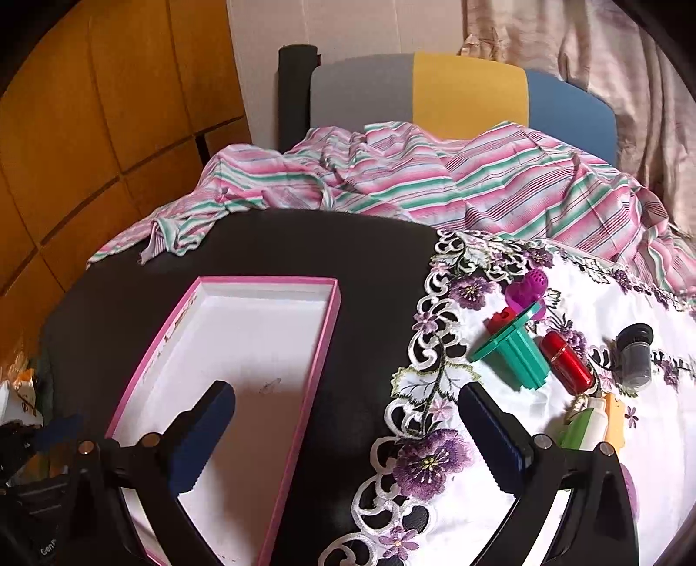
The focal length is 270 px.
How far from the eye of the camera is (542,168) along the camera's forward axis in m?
0.412

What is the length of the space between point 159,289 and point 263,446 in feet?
1.034

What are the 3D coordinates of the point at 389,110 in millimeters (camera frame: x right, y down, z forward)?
(137, -619, 683)

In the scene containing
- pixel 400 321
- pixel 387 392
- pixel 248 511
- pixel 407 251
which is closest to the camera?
pixel 248 511

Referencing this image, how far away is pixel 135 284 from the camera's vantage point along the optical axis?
373 millimetres

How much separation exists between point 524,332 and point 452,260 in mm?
154

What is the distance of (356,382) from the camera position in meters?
0.219

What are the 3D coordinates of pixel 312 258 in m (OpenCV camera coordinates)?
(-0.045, -0.059, 0.346)

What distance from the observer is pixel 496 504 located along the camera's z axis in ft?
0.420

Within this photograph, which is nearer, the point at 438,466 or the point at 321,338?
the point at 438,466

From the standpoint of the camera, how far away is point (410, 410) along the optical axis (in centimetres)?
19.6

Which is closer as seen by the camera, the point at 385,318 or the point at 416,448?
the point at 416,448

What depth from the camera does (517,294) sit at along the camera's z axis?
24.9 centimetres

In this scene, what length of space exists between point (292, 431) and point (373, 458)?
0.215 feet

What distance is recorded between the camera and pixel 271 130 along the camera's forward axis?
1109 mm

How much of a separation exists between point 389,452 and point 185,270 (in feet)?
1.272

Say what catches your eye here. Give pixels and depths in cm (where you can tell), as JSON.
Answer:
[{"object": "green-and-white bottle", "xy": [584, 428]}, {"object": "white embroidered cloth", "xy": [444, 392], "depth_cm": 19.9}, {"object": "grey cap", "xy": [634, 352]}, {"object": "red cylinder", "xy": [566, 359], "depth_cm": 18.1}]

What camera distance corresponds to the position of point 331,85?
2.255ft
